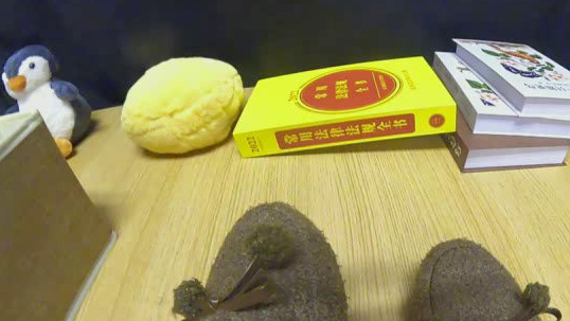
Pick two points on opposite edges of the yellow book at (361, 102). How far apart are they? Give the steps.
Real span ~ 26.2 cm
Opposite edges: (239, 118), (449, 92)
Span in the image = sqrt((449 - 239)**2 + (118 - 92)**2) = 212 px
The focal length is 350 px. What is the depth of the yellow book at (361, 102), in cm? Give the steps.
Depth = focal length * real span / span in the image = 350 * 26.2 / 212 = 43.3 cm
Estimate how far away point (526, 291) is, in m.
0.171
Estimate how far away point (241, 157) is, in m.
0.418
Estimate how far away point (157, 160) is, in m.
0.418
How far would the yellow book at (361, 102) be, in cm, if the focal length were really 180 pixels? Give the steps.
Depth = focal length * real span / span in the image = 180 * 26.2 / 212 = 22.2 cm
